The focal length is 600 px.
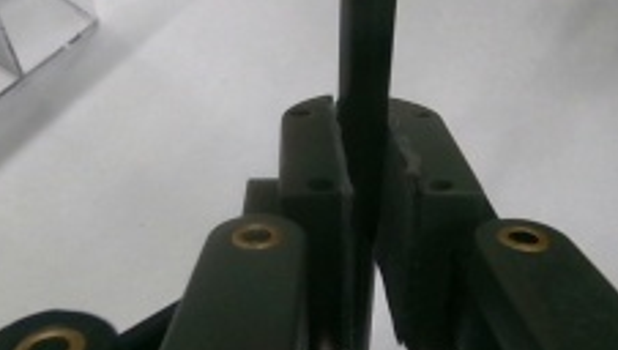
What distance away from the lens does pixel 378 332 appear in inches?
7.67

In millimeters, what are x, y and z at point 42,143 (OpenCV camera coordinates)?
(-97, -11, 218)

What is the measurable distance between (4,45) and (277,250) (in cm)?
17.9

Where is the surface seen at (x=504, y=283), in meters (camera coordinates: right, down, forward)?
(0.023, 0.013, 0.070)

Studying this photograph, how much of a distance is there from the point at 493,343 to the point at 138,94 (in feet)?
0.62

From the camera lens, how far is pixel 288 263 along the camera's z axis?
0.07 m

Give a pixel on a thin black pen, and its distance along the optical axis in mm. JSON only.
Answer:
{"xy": [365, 94], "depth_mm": 100}

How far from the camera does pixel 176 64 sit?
0.809 ft

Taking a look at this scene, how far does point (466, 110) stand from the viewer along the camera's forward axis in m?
0.25

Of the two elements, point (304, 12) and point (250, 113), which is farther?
point (304, 12)

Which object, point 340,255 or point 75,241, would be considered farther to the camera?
point 75,241

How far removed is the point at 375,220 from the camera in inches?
4.15

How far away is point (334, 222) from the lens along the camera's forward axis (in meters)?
0.09

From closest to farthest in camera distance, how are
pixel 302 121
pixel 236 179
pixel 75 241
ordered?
pixel 302 121, pixel 75 241, pixel 236 179

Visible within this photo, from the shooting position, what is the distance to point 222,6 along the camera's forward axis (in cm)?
26.7

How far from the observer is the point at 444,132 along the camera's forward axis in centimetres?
10.5

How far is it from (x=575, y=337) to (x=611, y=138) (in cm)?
22.1

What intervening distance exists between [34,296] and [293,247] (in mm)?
142
